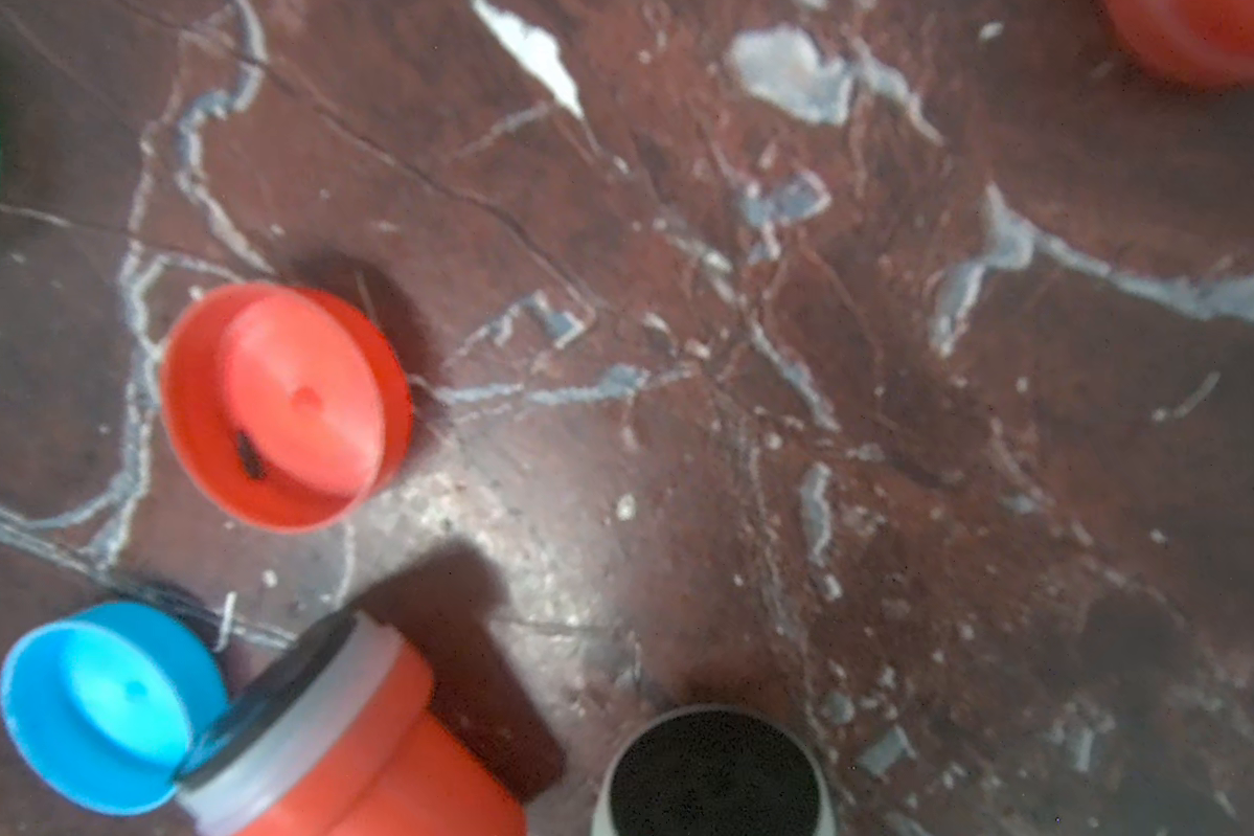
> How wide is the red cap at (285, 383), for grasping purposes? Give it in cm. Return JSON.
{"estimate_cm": 2.8}
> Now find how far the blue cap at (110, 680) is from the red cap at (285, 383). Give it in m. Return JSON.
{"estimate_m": 0.052}
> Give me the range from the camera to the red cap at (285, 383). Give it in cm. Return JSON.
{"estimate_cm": 8.4}
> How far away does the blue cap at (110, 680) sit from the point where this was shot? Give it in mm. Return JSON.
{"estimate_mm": 99}
